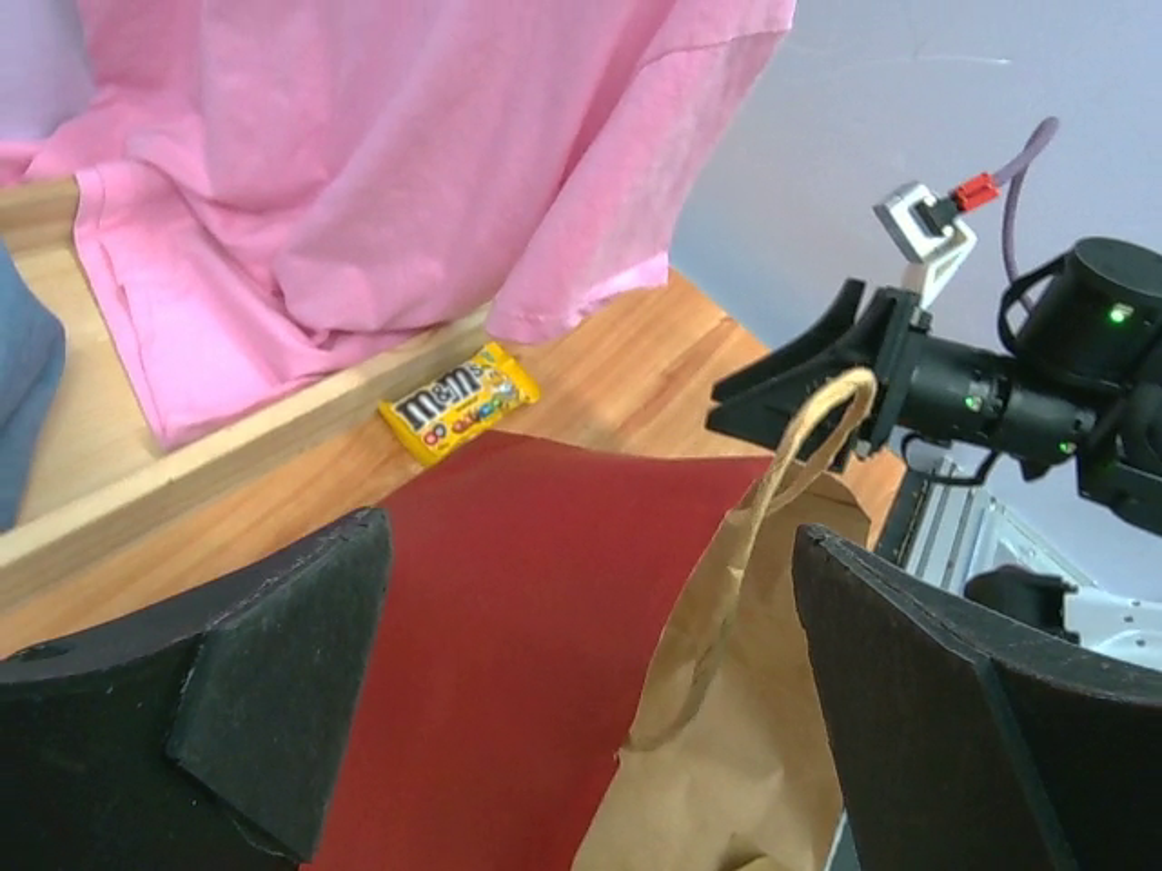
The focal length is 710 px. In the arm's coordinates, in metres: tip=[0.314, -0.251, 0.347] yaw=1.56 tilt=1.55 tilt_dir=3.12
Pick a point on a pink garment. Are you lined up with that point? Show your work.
Pink garment: pixel (389, 180)
Spot straight below the gripper: (489, 659)
Gap right in the image ≈ -0.080 m
Gap up in the image ≈ 0.315 m
Image right, in the arm's axes = (cos(yaw), sin(yaw)) = (cos(1.56), sin(1.56)) = (0.011, 1.000)
Image up, in the arm's axes = (-sin(yaw), cos(yaw)) = (-1.000, 0.011)
Move = gap right * image right + gap up * image up = -0.080 * (0.011, 1.000) + 0.315 * (-1.000, 0.011) = (-0.316, -0.077) m
Target = tip + move = (0.314, -0.251) + (-0.316, -0.077) = (-0.002, -0.328) m
Distance to move = sqrt((-0.316)^2 + (-0.077)^2) = 0.325 m
Lined up (within 0.02 m)? 0.325 >= 0.02, so no
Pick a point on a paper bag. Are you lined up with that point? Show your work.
Paper bag: pixel (723, 781)
Spot straight below the gripper: (489, 659)
Gap right in the image ≈ 0.171 m
Gap up in the image ≈ 0.017 m, after correcting for the viewing angle (in raw pixels, the point is below the landing spot)
Image right, in the arm's axes = (cos(yaw), sin(yaw)) = (cos(1.56), sin(1.56)) = (0.011, 1.000)
Image up, in the arm's axes = (-sin(yaw), cos(yaw)) = (-1.000, 0.011)
Move = gap right * image right + gap up * image up = 0.171 * (0.011, 1.000) + 0.017 * (-1.000, 0.011) = (-0.015, 0.171) m
Target = tip + move = (0.314, -0.251) + (-0.015, 0.171) = (0.299, -0.080) m
Distance to move = sqrt((-0.015)^2 + 0.171^2) = 0.172 m
Lined up (within 0.02 m)? 0.172 >= 0.02, so no
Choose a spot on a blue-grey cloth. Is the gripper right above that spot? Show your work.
Blue-grey cloth: pixel (29, 331)
Spot straight below the gripper: (489, 659)
Gap right in the image ≈ -0.236 m
Gap up in the image ≈ 0.196 m
Image right, in the arm's axes = (cos(yaw), sin(yaw)) = (cos(1.56), sin(1.56)) = (0.011, 1.000)
Image up, in the arm's axes = (-sin(yaw), cos(yaw)) = (-1.000, 0.011)
Move = gap right * image right + gap up * image up = -0.236 * (0.011, 1.000) + 0.196 * (-1.000, 0.011) = (-0.199, -0.234) m
Target = tip + move = (0.314, -0.251) + (-0.199, -0.234) = (0.115, -0.485) m
Distance to move = sqrt((-0.199)^2 + (-0.234)^2) = 0.307 m
Lined up (within 0.02 m)? 0.307 >= 0.02, so no
